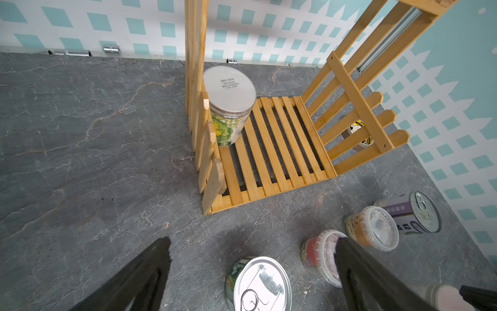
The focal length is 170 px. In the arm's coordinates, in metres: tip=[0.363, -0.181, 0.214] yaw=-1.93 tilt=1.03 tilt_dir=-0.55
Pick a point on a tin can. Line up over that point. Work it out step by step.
Tin can: at (411, 209)
Spot straight below the gripper: (210, 256)
Offset right in the image: about 0.356 m
Offset up in the image: about 0.073 m
Image right, in the arm's axes = (cos(yaw), sin(yaw)) = (cos(-1.93), sin(-1.93)) = (-0.352, -0.936)
Image up, in the arm's axes = (-sin(yaw), cos(yaw)) = (0.936, -0.352)
Move = offset right * image right + offset up * image up = 0.356 * (-0.352, -0.936) + 0.073 * (0.936, -0.352) = (-0.057, -0.359) m
Target = tip + move = (0.363, -0.181) + (-0.057, -0.359) = (0.306, -0.540) m
Length of the move = sqrt((-0.057)^2 + (-0.359)^2) = 0.363 m
Already lined up (within 0.02 m)? 0.363 >= 0.02, so no
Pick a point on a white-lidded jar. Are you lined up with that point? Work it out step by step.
White-lidded jar: at (230, 89)
Spot straight below the gripper: (210, 256)
Offset right in the image: about -0.008 m (as if seen from straight overhead; perspective puts the point's pixel right of the landing spot)
Offset up in the image: about 0.198 m
Image right, in the arm's axes = (cos(yaw), sin(yaw)) = (cos(-1.93), sin(-1.93)) = (-0.352, -0.936)
Image up, in the arm's axes = (-sin(yaw), cos(yaw)) = (0.936, -0.352)
Move = offset right * image right + offset up * image up = -0.008 * (-0.352, -0.936) + 0.198 * (0.936, -0.352) = (0.188, -0.062) m
Target = tip + move = (0.363, -0.181) + (0.188, -0.062) = (0.551, -0.243) m
Length of the move = sqrt(0.188^2 + (-0.062)^2) = 0.198 m
Lined up (within 0.02 m)? 0.198 >= 0.02, so no
